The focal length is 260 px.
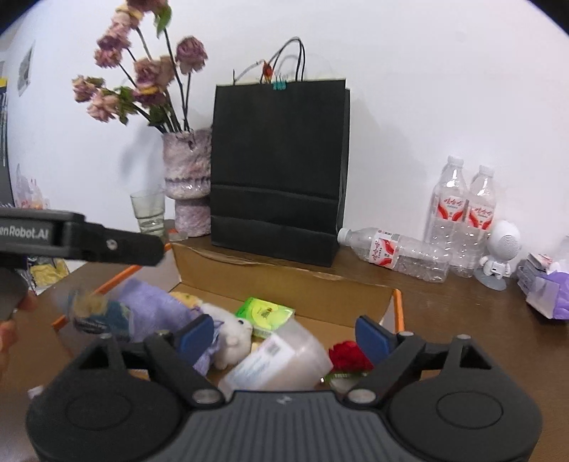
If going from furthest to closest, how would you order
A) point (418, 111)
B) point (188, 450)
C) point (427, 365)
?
point (418, 111) → point (427, 365) → point (188, 450)

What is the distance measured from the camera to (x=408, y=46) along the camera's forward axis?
1.153ft

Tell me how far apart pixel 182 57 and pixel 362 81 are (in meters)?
0.34

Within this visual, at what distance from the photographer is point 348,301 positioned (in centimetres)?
32.1

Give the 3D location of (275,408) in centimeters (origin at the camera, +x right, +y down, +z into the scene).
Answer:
(-0.2, 3.4, 5.1)

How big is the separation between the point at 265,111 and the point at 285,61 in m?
0.17

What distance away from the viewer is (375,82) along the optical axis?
41.4 cm

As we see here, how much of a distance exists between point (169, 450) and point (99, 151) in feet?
3.46

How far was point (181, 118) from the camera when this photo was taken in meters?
0.51

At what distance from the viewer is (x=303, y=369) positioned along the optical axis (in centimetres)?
19.0

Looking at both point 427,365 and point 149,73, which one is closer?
point 427,365

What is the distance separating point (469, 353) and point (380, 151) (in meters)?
0.48

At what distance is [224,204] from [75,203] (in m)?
0.96

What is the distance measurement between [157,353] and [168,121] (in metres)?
0.54

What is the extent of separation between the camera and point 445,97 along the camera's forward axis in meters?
0.37

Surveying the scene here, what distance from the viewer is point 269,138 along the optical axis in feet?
1.41

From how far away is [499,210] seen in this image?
1.371ft

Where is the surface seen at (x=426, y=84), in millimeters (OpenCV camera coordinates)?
(271, -332, 376)

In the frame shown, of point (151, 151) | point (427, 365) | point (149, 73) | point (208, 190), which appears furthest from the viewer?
point (151, 151)

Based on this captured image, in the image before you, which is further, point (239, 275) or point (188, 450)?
point (239, 275)

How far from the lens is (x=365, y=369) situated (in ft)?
0.75

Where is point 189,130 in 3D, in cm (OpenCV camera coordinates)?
(-19.7, -25.8, 47.1)

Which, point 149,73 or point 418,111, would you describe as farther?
point 418,111
